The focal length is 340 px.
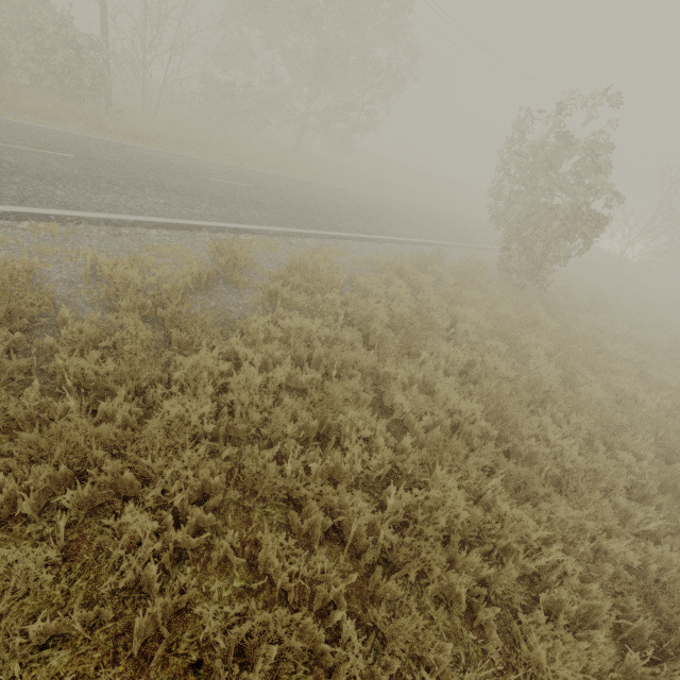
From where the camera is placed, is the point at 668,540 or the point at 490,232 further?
the point at 490,232

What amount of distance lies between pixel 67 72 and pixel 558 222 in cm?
1875

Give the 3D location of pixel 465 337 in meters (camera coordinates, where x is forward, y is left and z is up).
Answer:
(7.28, -2.69, 0.06)

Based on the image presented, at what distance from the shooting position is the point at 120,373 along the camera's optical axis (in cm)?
373

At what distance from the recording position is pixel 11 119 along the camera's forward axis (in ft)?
32.9

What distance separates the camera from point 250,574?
2787 mm

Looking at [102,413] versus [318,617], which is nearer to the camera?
[318,617]

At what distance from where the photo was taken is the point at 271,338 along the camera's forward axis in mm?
5074

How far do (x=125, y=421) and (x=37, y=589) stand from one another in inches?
56.4

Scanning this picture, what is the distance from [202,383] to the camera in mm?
3846

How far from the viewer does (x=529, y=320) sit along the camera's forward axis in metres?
9.15

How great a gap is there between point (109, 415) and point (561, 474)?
5564 mm

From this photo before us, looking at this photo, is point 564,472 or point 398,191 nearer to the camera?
point 564,472

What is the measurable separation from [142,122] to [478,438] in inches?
716

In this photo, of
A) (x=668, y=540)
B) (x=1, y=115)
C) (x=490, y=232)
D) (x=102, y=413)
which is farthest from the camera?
(x=490, y=232)

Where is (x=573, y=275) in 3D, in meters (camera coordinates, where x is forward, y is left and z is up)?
(16.48, -11.31, 3.12)

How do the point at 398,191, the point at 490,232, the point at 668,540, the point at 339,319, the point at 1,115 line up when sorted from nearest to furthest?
the point at 668,540, the point at 339,319, the point at 1,115, the point at 490,232, the point at 398,191

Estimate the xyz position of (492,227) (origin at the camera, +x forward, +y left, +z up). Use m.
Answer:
(23.84, -10.69, 7.86)

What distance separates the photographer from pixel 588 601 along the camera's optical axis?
3.20 metres

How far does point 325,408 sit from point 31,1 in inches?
882

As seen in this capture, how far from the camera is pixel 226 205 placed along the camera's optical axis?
9.34 meters
